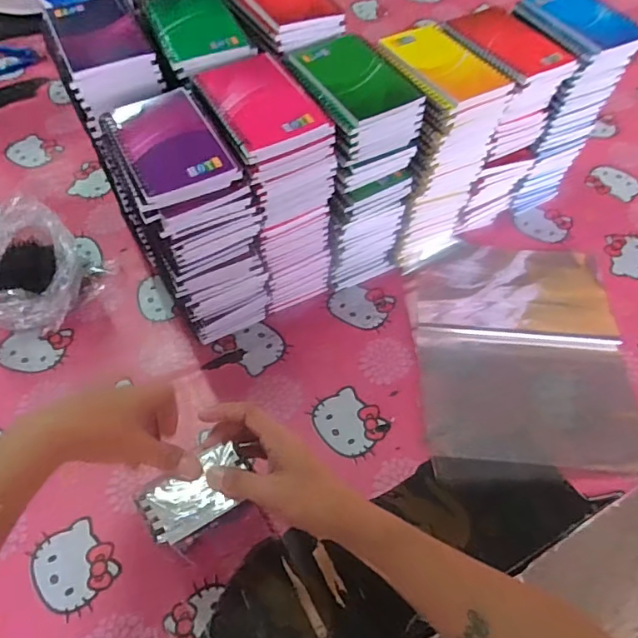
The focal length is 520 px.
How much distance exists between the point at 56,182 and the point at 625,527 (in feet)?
5.175

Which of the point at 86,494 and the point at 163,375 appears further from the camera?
the point at 163,375

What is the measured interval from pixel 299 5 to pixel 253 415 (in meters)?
0.454

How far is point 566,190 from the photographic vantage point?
829 millimetres

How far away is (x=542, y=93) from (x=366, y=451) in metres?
0.461

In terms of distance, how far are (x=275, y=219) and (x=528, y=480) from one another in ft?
1.301

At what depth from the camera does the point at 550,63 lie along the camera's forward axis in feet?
1.902

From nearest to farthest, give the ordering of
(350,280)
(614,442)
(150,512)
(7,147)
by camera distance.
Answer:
(150,512) < (614,442) < (350,280) < (7,147)

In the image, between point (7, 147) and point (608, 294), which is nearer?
point (608, 294)

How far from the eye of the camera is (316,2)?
592mm

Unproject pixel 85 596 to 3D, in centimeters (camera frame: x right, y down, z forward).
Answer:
(-22.8, 27.1, 51.1)

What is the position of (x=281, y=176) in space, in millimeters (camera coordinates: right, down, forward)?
(-36, -138, 509)

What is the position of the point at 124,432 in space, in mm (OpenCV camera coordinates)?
(-153, 90, 412)

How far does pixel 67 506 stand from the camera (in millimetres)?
558

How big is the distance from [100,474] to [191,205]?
1.047ft

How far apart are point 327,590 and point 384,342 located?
0.972ft

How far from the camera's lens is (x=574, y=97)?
25.10 inches

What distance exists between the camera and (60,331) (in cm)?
67.3

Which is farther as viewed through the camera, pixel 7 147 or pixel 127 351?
pixel 7 147

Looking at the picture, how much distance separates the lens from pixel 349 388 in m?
0.640

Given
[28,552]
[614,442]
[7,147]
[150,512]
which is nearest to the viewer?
[150,512]

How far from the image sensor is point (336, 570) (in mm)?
527

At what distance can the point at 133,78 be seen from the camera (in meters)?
0.531
